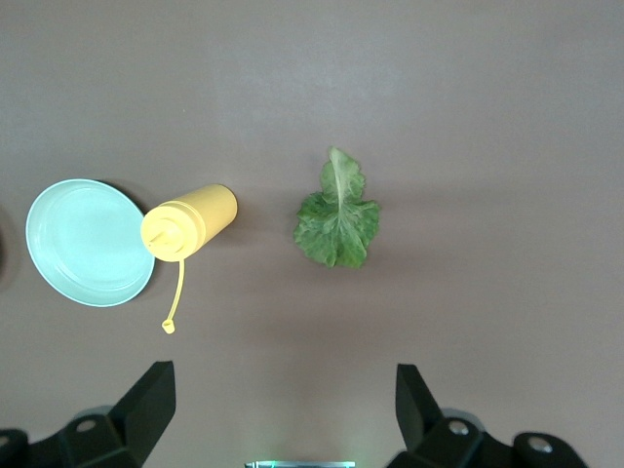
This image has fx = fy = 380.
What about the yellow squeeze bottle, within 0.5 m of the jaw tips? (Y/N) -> Y
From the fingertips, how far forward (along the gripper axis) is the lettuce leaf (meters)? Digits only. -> 0.378
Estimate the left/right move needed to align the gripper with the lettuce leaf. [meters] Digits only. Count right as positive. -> 0.046
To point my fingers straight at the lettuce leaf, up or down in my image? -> up
